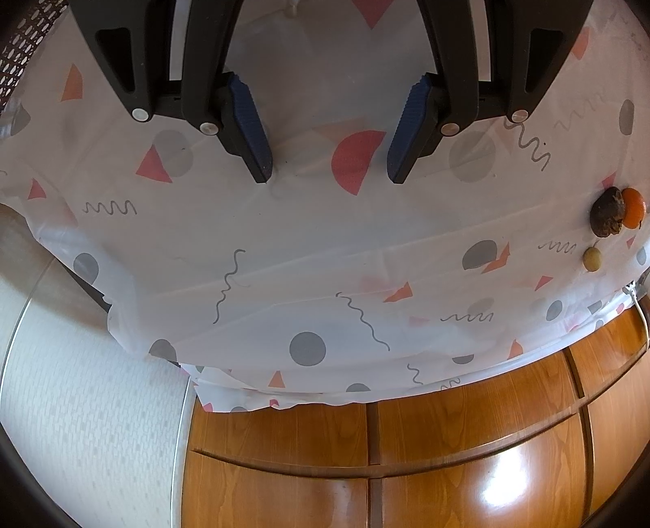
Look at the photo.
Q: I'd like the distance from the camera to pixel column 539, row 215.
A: 13 cm
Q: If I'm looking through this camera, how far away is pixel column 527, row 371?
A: 29 cm
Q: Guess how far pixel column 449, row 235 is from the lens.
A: 15 cm
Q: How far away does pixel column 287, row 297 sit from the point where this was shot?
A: 19 cm
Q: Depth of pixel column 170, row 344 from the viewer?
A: 18 cm
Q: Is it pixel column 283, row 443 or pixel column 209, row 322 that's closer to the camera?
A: pixel column 209, row 322
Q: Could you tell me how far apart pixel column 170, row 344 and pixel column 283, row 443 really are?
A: 30 cm
